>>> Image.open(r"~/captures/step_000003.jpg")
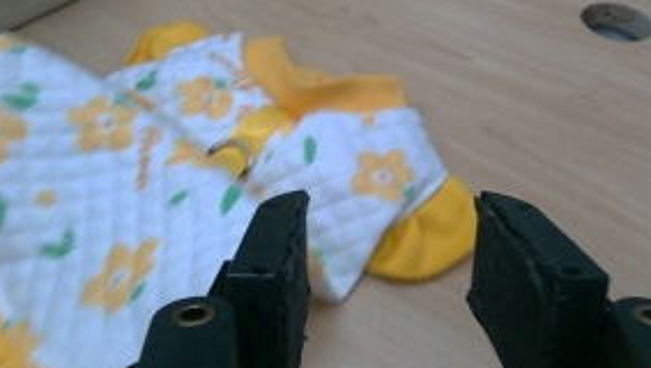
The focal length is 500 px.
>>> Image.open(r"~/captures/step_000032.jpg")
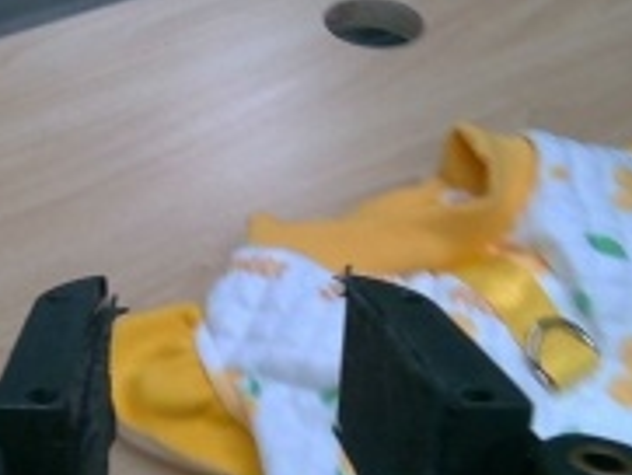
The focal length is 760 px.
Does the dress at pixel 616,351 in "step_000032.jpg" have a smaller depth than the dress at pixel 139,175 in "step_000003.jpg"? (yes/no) No.
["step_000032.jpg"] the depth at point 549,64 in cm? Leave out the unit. 38.7
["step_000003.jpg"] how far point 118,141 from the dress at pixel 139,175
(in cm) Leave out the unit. 2.2
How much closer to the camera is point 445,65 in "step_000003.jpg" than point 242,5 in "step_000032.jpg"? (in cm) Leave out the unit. 9.0
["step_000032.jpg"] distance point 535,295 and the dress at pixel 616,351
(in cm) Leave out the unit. 2.7
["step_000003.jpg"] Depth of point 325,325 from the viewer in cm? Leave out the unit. 20.2
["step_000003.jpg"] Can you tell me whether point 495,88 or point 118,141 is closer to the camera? point 118,141
